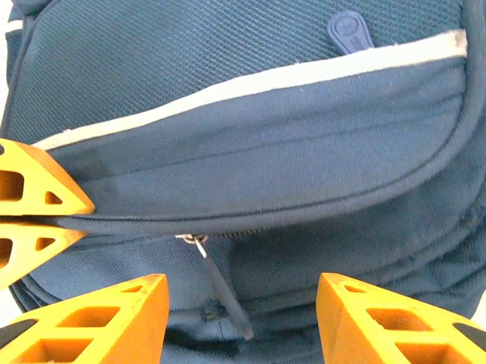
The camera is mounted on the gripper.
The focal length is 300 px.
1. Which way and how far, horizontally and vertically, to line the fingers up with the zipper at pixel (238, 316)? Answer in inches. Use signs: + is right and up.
-0.1, -1.1
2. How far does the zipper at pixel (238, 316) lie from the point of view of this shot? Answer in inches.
4.6
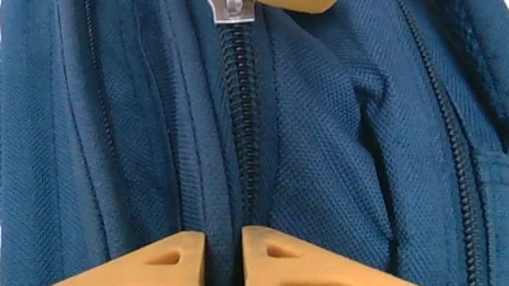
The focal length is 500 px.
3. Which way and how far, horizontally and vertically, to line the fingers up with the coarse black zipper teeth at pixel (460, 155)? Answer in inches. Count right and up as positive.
2.1, 0.2
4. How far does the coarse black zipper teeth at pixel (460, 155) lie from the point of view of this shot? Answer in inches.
4.4
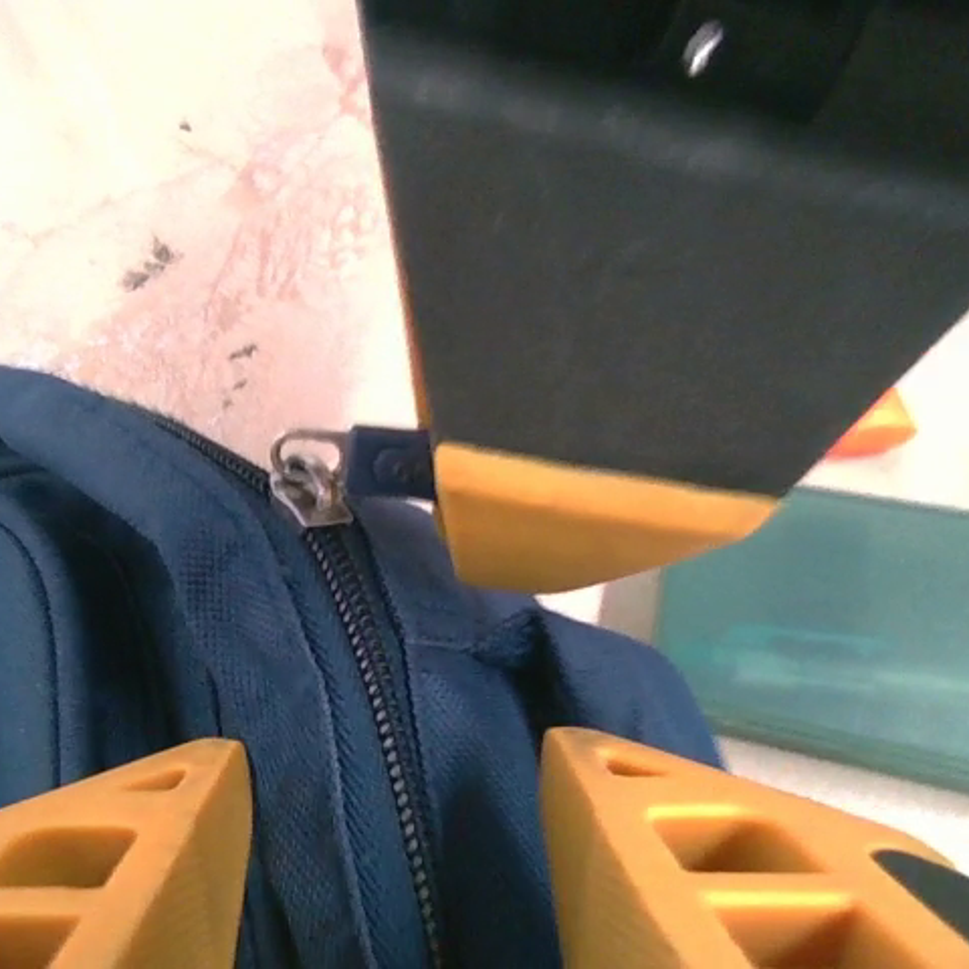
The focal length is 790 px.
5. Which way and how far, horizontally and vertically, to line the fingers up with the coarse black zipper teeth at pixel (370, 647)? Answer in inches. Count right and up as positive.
-0.1, 0.3
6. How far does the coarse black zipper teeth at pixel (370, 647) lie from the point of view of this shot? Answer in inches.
4.0
